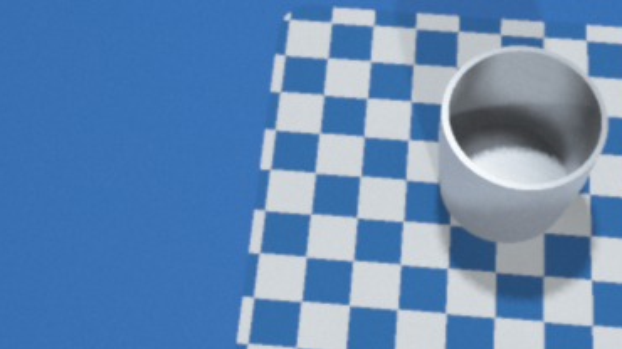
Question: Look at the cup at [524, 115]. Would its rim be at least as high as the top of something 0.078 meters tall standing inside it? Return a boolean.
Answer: false

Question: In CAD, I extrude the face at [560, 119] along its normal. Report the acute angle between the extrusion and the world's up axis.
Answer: 86 degrees

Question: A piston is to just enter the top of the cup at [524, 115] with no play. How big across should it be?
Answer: 0.047 meters

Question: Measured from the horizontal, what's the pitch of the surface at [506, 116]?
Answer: 82 degrees

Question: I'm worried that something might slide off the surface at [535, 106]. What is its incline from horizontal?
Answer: 85 degrees

